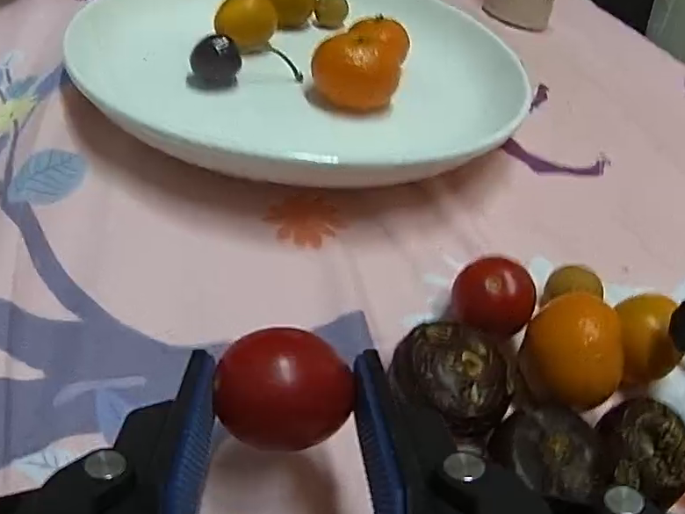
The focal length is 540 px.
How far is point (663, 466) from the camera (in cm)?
12.3
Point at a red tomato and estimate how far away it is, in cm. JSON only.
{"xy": [284, 392], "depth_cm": 10.8}
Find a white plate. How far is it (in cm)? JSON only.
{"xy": [465, 90], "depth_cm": 29.7}
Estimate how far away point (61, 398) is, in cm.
14.5
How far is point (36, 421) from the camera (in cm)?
13.8
